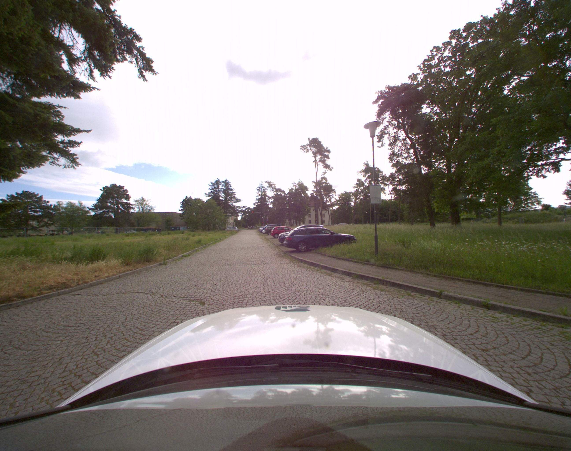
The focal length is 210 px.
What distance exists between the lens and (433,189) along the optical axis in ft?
91.7

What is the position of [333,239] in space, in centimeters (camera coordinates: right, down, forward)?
(271, 93, 1304)

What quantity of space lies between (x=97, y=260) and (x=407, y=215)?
31.7 m

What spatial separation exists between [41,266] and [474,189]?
139 feet

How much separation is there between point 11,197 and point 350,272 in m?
121

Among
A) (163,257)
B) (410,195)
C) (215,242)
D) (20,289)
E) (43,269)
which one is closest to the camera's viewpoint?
(20,289)

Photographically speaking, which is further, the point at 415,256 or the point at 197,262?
the point at 197,262

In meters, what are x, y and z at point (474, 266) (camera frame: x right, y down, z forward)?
(5.04, 1.14, 5.82)

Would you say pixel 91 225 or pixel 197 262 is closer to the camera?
pixel 197 262

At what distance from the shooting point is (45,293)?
17.8ft

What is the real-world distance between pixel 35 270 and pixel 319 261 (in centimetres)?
982

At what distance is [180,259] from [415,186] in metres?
28.4

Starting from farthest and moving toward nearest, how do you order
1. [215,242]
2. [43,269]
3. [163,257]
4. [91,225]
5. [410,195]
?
[91,225], [410,195], [215,242], [163,257], [43,269]

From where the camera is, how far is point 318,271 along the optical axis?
24.4 feet

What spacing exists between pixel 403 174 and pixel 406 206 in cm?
452

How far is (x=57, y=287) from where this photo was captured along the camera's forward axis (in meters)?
5.85

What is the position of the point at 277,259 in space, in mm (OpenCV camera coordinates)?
(-583, 1678, 10227)

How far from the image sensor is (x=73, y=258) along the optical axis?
31.3ft

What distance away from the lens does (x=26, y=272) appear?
6774 millimetres

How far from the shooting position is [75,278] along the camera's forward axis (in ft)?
21.3

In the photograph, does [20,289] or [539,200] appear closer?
[20,289]

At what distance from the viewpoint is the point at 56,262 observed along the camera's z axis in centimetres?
914

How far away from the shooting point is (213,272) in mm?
7442
